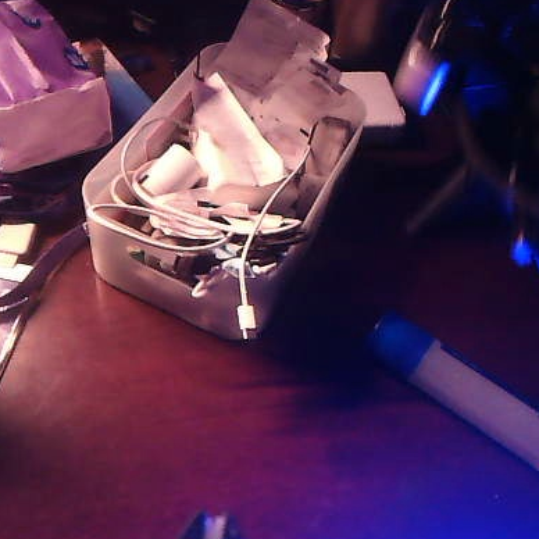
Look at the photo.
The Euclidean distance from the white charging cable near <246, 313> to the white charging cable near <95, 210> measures 13.0 centimeters.
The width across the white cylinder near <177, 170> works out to 4.4 centimeters.
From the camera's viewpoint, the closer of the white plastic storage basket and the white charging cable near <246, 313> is the white charging cable.
